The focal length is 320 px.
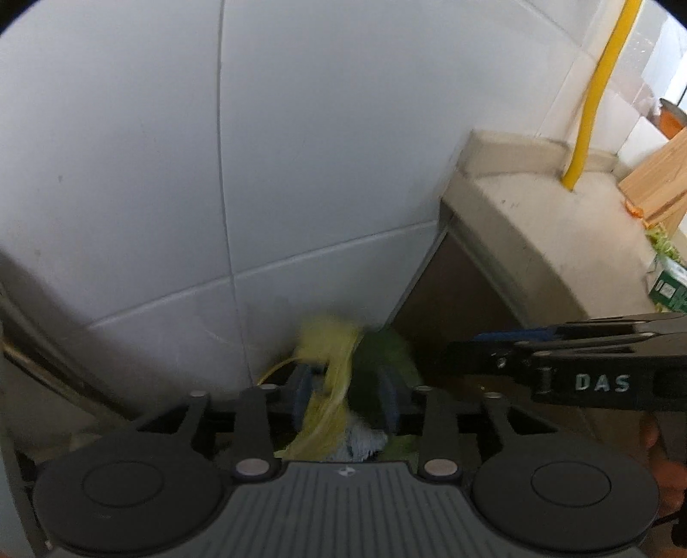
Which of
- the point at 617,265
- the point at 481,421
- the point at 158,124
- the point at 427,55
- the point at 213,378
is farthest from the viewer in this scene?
the point at 213,378

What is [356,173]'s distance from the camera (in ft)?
0.693

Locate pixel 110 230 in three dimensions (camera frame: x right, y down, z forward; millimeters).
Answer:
(-130, -38, 141)

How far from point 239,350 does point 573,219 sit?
1.259 feet

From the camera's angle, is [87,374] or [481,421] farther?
[87,374]

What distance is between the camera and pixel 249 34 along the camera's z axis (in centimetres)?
10.1

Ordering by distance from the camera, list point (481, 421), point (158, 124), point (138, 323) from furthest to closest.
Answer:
point (138, 323), point (158, 124), point (481, 421)

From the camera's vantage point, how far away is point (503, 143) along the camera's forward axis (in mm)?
237

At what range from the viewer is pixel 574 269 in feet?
0.705

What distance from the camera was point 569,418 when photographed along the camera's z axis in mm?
223

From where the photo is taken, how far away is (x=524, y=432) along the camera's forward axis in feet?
0.239

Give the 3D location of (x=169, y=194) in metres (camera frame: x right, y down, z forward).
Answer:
(-0.095, -0.057, 0.150)

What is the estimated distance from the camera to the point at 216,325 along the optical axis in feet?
0.882

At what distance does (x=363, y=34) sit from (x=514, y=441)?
0.184 meters

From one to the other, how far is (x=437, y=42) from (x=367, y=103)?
0.205ft

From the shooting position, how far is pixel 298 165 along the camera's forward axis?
0.597 ft

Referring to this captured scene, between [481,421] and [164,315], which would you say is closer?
[481,421]

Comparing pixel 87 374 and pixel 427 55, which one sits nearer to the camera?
pixel 427 55

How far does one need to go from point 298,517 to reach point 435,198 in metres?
0.286

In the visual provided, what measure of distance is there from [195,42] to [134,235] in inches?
4.40

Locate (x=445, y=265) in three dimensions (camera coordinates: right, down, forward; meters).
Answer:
(0.112, -0.037, 0.343)

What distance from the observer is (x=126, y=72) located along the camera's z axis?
8.5cm

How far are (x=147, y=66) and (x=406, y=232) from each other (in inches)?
10.35
